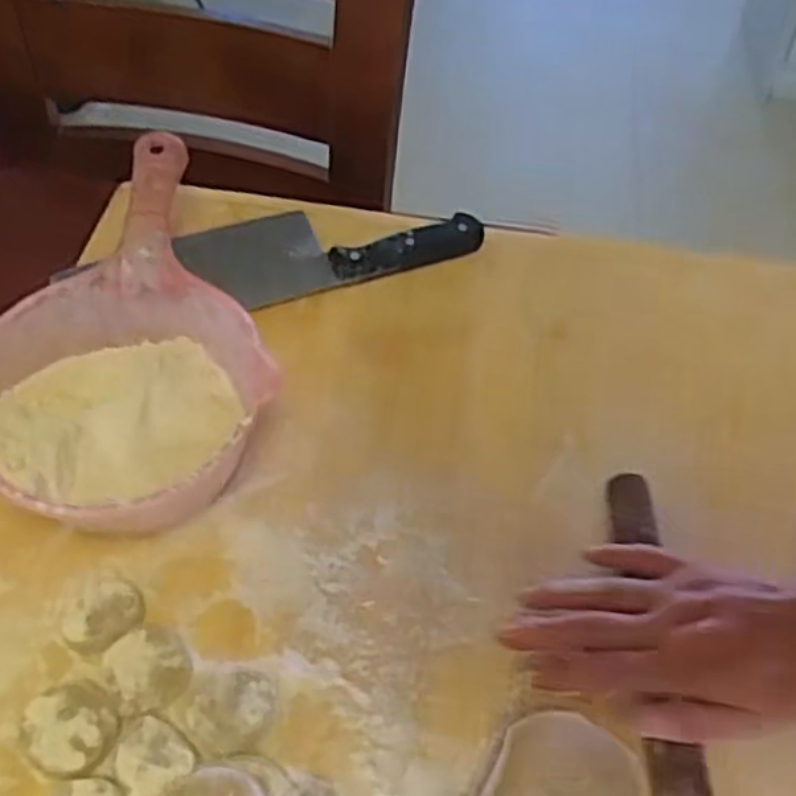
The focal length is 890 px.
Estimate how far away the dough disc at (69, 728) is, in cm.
43.4
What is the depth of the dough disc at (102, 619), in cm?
46.6
